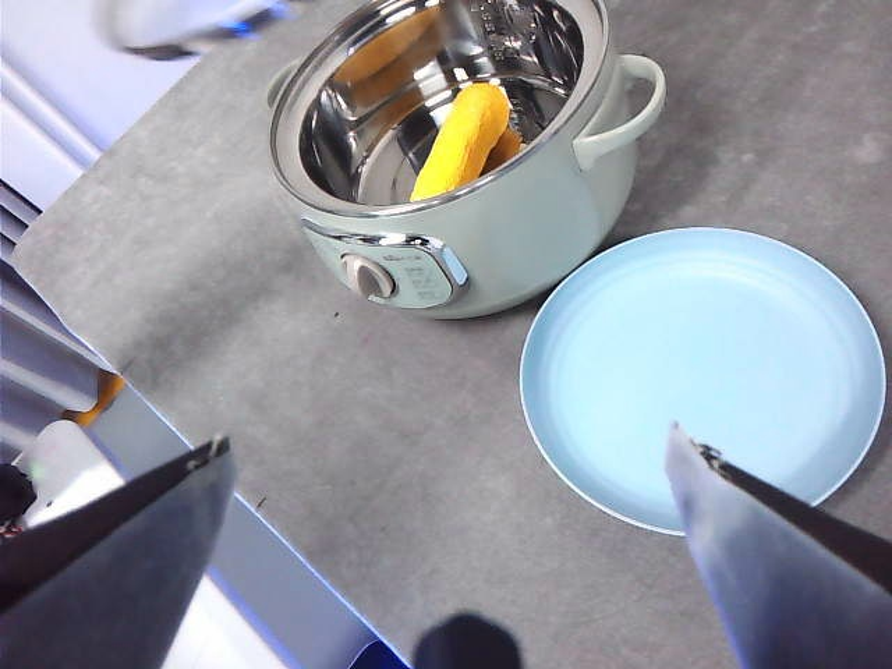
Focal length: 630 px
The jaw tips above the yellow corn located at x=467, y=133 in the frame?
Nope.
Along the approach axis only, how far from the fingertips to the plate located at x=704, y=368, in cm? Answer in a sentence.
To be level with the plate located at x=704, y=368, the gripper must still advance 23 cm.
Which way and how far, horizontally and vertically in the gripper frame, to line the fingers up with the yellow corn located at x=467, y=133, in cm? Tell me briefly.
It's 1 cm right and 4 cm up.
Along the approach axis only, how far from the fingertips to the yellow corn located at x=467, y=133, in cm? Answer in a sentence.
To be level with the yellow corn located at x=467, y=133, the gripper must still advance 35 cm.
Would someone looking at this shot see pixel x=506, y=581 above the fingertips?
Nope.
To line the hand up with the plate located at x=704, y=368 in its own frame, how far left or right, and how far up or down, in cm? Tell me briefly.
The gripper should go 15 cm right and 9 cm down.
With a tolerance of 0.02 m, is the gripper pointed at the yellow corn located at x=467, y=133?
Nope
